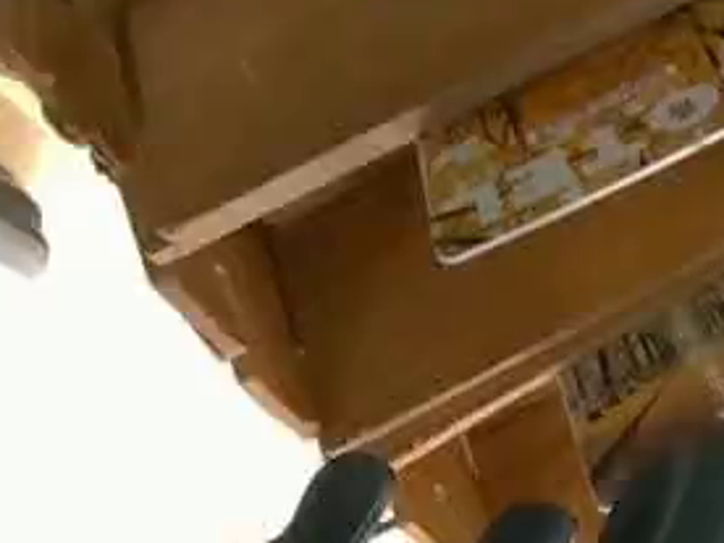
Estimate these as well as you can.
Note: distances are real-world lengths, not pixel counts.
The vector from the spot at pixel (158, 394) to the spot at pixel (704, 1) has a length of 10.6 inches.
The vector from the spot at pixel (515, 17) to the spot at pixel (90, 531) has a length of 13.8 inches.
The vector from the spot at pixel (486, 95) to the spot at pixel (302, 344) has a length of 3.0 inches.
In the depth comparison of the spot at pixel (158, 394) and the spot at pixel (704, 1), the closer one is the spot at pixel (704, 1).
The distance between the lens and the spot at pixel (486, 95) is 7.0 inches.
